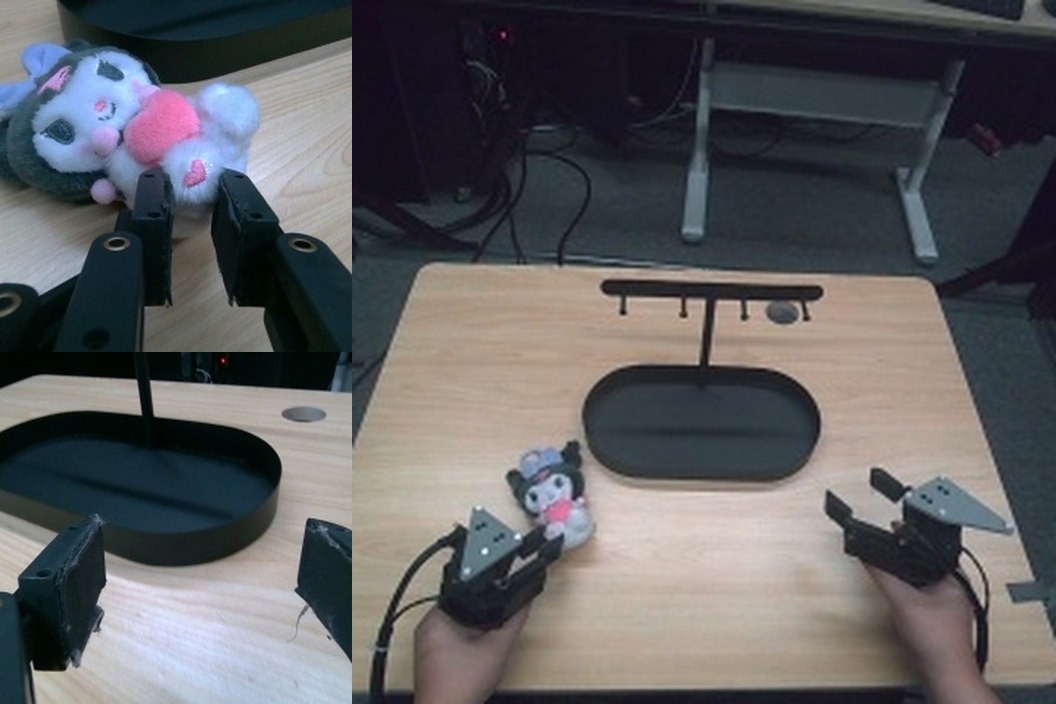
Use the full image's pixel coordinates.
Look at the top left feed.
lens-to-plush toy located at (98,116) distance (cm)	9.7
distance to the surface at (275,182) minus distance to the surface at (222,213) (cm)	7.5
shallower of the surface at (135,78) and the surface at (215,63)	surface at (135,78)
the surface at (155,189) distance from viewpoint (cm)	8.3
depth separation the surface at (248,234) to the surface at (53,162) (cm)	2.4
